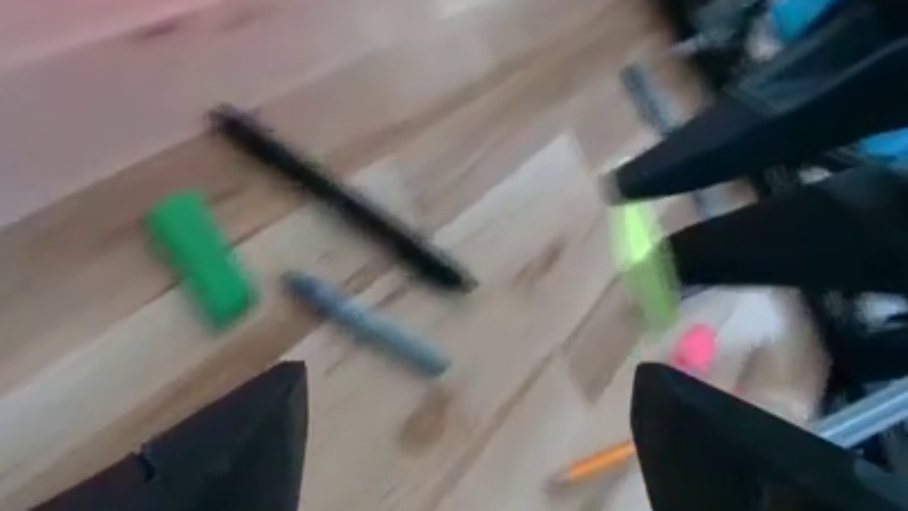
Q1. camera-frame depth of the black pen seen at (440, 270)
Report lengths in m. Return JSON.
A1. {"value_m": 0.337}

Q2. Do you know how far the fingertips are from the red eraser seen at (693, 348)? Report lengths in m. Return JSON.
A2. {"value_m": 0.408}

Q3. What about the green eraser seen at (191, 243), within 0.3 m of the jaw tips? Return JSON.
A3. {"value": true}

